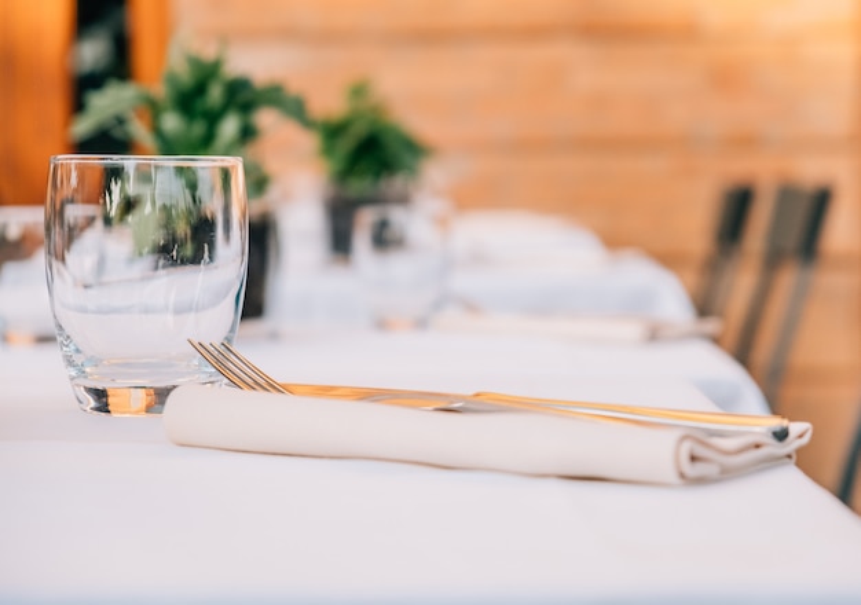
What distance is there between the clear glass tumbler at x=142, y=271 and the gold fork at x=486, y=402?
14.5 centimetres
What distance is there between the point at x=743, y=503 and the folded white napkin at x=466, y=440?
9.3 centimetres
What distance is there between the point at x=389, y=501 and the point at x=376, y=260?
43.0 centimetres
